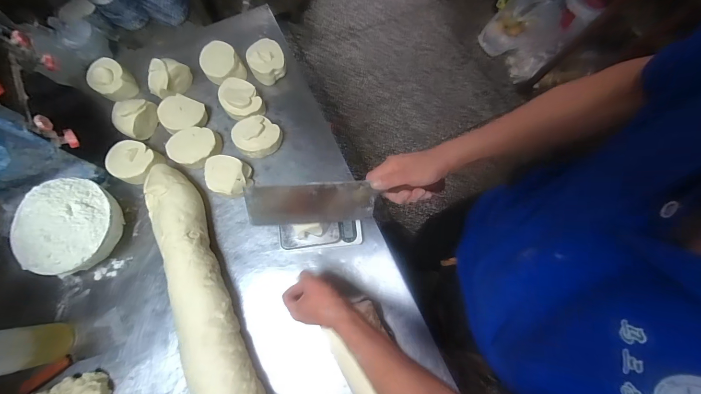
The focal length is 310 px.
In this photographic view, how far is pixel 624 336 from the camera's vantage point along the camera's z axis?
0.197 m

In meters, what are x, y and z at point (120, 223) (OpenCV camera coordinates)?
(-0.482, 0.056, 0.641)

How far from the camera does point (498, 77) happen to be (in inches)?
71.49

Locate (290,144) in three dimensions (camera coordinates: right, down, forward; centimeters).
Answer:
(-14.4, -12.7, 74.0)

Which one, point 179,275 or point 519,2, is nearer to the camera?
point 179,275

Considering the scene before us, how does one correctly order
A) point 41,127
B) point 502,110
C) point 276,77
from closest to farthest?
point 41,127 → point 276,77 → point 502,110

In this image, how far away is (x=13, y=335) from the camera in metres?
0.524

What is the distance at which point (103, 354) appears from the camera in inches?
24.63

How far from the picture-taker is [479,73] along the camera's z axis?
1.834m

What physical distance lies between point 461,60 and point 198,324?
1.922 metres

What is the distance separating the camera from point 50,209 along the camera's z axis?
1.938 ft

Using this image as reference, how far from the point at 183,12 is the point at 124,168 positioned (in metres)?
1.289

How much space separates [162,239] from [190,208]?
77 mm

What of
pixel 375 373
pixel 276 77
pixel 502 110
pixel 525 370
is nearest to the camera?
pixel 525 370

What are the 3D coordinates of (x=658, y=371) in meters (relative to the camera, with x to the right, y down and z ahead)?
(0.173, 0.098, 0.173)

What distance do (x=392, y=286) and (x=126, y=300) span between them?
1.848ft

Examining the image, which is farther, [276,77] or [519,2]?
[519,2]

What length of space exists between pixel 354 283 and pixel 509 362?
36.1 cm

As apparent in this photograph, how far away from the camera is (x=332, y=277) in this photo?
0.659 m

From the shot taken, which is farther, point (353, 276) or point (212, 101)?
point (212, 101)

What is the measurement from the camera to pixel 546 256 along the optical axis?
0.286 m

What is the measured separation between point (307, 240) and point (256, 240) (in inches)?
4.74

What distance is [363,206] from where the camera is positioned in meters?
0.540
